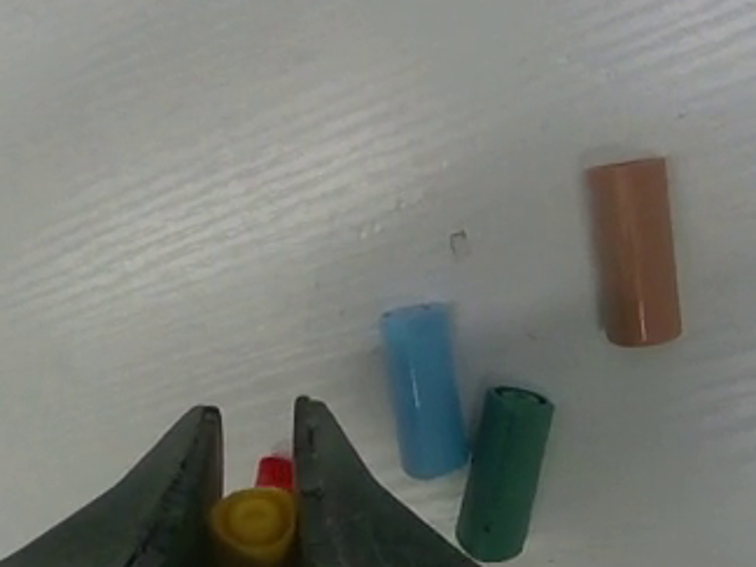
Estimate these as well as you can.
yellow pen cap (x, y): (x=253, y=563)
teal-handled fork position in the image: Teal-handled fork not found
